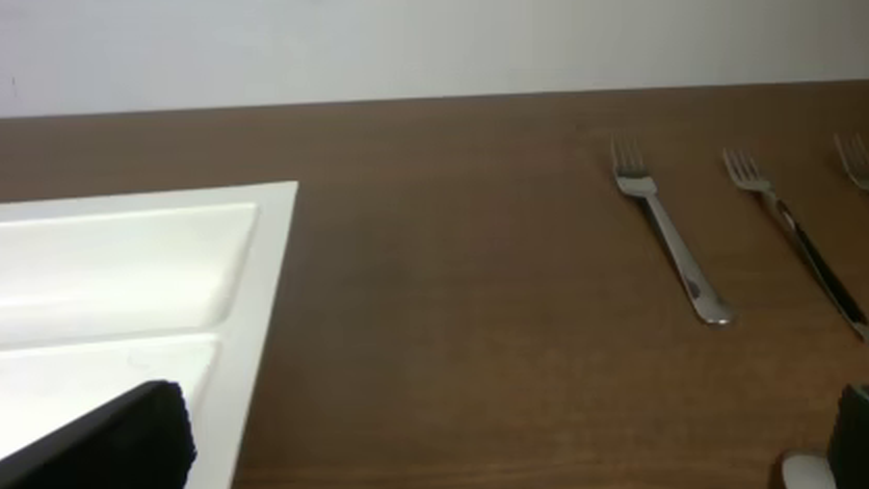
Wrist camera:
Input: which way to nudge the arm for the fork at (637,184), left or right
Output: right
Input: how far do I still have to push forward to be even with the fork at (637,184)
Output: around 36.2 centimeters
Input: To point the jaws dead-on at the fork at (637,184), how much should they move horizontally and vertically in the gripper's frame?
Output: 9.2 centimeters to the right, 13.7 centimeters down
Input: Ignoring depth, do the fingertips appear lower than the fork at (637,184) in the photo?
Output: yes
